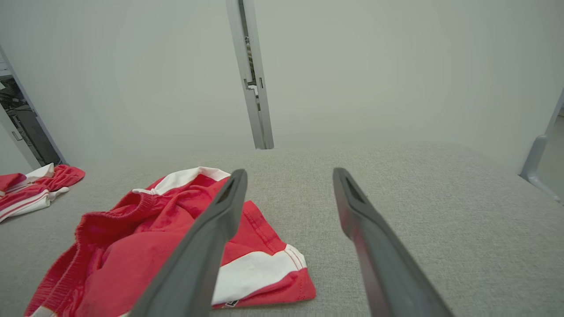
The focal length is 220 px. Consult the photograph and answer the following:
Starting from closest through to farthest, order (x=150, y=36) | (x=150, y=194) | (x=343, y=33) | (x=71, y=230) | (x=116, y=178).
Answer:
(x=150, y=194) → (x=71, y=230) → (x=116, y=178) → (x=343, y=33) → (x=150, y=36)

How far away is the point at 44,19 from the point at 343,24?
1.036 m

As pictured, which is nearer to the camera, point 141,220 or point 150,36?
point 141,220

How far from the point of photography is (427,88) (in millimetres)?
676

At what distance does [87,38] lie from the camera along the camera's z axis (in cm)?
73.4

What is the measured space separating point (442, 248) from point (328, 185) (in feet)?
0.533

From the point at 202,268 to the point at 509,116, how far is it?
0.990 meters

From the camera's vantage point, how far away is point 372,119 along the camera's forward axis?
0.742 meters

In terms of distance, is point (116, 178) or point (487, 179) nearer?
point (487, 179)

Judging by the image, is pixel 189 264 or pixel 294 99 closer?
pixel 189 264

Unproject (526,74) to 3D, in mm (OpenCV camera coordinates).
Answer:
(734, -251, 619)

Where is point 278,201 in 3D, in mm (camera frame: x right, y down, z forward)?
(-6, 67, 327)

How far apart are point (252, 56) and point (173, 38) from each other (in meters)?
0.266

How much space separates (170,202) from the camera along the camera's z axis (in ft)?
0.905

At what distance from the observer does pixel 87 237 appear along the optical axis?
241 mm

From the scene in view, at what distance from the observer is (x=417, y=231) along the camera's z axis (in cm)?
25.3

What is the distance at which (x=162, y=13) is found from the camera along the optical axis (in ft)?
2.216

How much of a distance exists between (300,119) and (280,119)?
71 mm

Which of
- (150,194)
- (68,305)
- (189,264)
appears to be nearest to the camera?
(189,264)

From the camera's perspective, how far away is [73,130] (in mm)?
918

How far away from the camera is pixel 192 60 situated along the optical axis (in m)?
0.729

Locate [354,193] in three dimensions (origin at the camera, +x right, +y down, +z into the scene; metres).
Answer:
(0.030, 0.015, 0.091)

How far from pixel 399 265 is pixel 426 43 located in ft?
2.538
